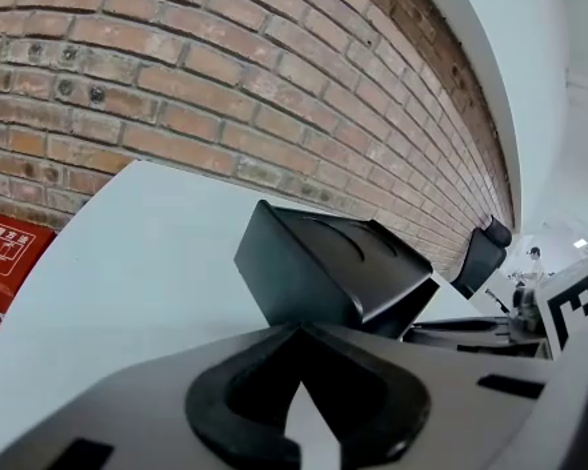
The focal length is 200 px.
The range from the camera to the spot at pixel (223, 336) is 145mm.
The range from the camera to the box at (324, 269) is 131mm.
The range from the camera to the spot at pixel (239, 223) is 298mm.
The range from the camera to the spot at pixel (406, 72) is 399mm.
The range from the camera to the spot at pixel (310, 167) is 472mm.
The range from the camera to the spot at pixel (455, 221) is 968mm.
